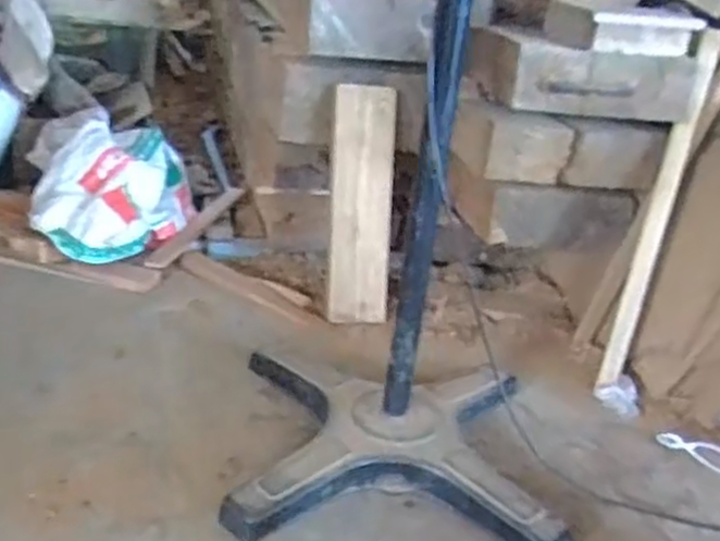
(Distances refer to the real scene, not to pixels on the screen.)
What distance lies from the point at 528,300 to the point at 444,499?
77.6cm

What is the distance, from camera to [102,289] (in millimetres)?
1635

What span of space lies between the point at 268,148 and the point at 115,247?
1.425ft

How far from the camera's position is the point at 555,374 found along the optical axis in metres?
1.578

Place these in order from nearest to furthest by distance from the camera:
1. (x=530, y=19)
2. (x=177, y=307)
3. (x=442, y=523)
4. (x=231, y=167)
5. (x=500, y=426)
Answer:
(x=442, y=523), (x=500, y=426), (x=530, y=19), (x=177, y=307), (x=231, y=167)

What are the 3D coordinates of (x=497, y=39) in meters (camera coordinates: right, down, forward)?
(0.240, -0.402, 1.440)

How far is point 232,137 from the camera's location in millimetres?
2486

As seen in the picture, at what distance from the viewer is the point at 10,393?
1266mm

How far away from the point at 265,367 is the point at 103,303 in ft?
1.308

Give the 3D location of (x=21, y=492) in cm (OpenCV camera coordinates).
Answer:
(-46.0, 30.1, 108.7)

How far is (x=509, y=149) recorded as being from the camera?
1.491m

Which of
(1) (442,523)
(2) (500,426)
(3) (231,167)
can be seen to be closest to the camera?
(1) (442,523)

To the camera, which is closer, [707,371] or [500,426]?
[500,426]

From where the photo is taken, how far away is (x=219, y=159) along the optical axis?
8.003ft

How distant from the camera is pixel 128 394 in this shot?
131.4cm

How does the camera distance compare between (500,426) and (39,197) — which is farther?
(39,197)

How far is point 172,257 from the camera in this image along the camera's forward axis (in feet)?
5.825

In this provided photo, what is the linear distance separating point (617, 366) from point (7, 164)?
4.649 feet

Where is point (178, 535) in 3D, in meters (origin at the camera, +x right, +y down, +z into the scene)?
(-0.240, 0.351, 1.067)

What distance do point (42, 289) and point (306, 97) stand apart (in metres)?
0.640

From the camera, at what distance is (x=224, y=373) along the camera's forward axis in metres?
1.385

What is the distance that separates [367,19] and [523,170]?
0.402 m

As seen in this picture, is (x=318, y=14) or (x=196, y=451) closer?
(x=196, y=451)
